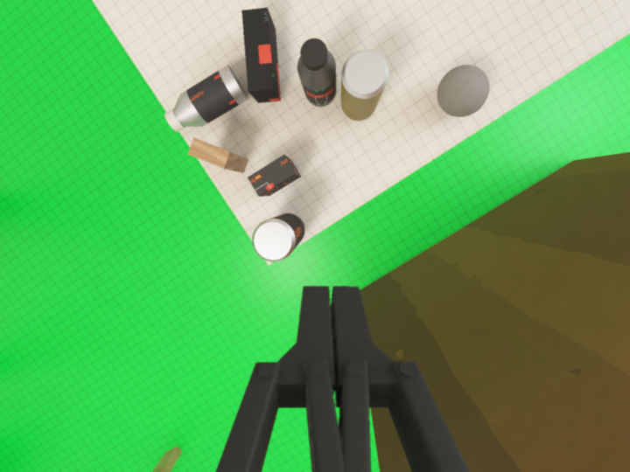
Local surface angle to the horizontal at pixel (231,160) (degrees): 89
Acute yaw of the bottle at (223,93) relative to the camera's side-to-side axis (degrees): 28
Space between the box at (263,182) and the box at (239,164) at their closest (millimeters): 26
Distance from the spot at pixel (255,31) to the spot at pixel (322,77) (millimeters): 129
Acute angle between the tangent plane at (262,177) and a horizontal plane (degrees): 0
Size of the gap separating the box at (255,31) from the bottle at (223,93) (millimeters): 10
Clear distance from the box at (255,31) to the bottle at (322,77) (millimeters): 37
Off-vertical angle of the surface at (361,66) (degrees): 90
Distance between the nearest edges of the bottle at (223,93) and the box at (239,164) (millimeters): 32
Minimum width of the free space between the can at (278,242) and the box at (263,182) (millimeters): 34
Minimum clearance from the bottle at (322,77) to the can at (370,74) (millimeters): 10
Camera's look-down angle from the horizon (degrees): 82
